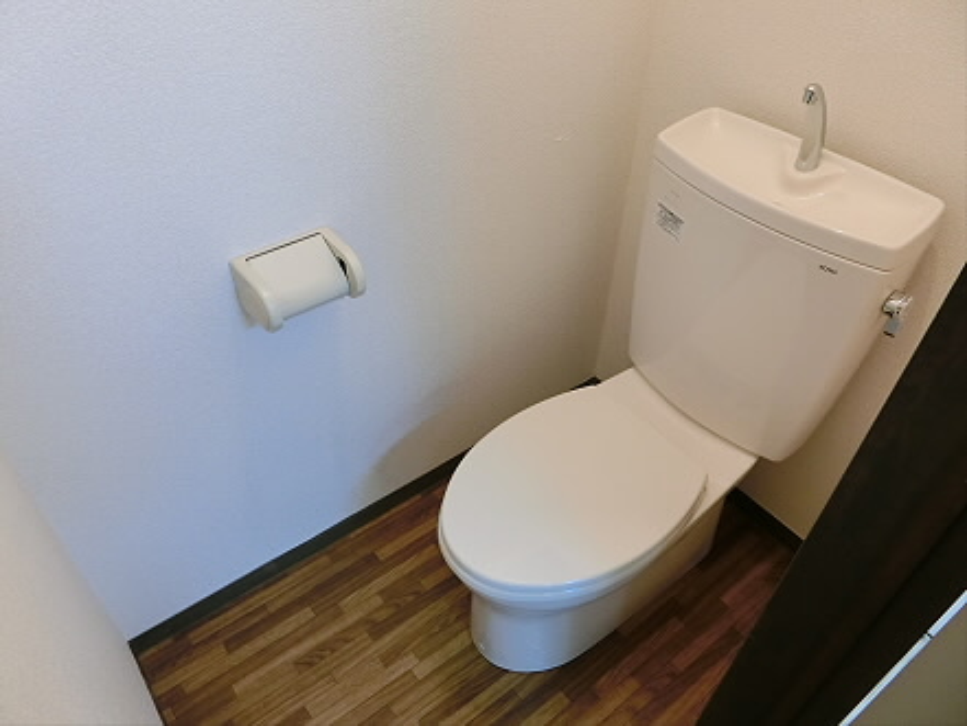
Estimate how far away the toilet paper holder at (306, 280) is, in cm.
107.0
